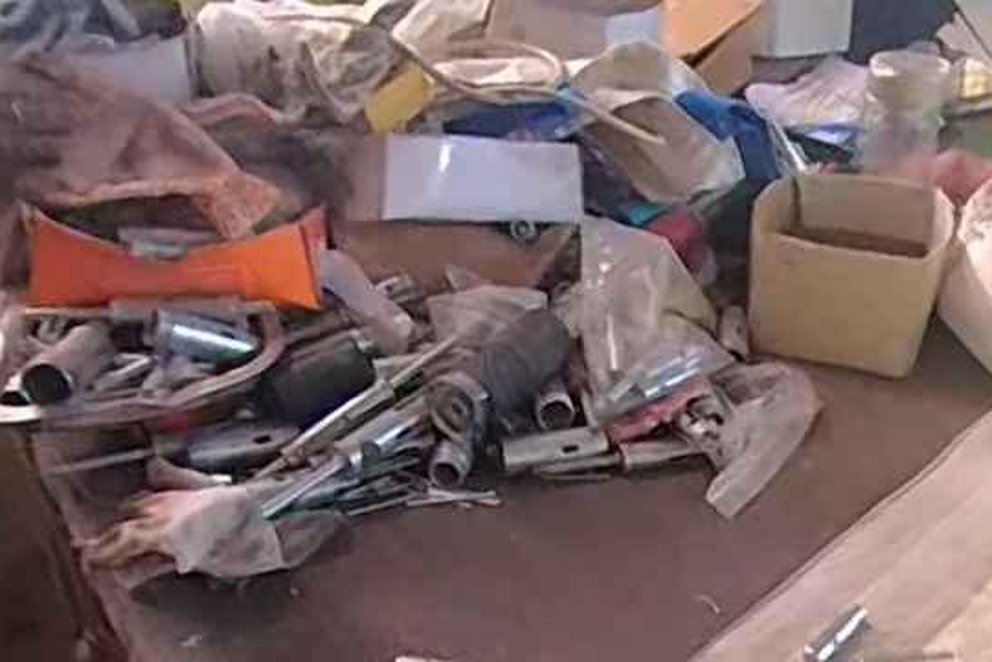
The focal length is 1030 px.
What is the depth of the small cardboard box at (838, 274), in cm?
82.2
